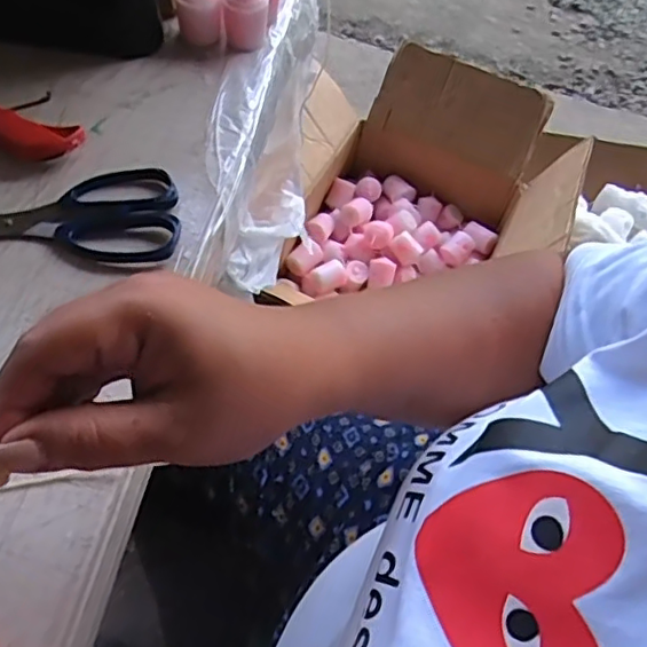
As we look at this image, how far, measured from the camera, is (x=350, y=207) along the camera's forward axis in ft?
3.157

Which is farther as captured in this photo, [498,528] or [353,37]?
[353,37]

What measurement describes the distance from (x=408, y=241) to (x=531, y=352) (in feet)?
2.080

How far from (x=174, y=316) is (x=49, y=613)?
0.561 ft

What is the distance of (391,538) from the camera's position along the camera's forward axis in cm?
26.2

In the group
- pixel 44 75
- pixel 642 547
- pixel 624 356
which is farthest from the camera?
pixel 44 75

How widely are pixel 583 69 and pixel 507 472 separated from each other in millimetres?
2037

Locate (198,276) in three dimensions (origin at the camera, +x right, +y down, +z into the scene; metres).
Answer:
(-0.082, -0.031, 0.424)

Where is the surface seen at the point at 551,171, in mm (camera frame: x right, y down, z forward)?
(314, -211, 892)

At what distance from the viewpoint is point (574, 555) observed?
0.200 metres

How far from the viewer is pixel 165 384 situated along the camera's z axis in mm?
212

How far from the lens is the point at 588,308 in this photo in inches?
11.97

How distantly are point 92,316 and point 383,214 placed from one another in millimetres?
839

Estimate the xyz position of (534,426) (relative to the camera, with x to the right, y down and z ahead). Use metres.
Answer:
(0.075, 0.037, 0.237)

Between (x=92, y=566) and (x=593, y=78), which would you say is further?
(x=593, y=78)

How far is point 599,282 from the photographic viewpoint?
1.012 feet

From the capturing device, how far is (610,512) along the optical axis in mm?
196

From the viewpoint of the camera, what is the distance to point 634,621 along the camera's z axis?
18.4cm

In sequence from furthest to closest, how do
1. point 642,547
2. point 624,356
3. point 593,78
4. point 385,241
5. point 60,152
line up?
point 593,78
point 385,241
point 60,152
point 624,356
point 642,547

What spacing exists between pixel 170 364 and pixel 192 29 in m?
0.417

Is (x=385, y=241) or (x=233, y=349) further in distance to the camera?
(x=385, y=241)

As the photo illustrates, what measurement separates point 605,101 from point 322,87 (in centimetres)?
131.5

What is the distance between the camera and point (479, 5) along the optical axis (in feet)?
6.808
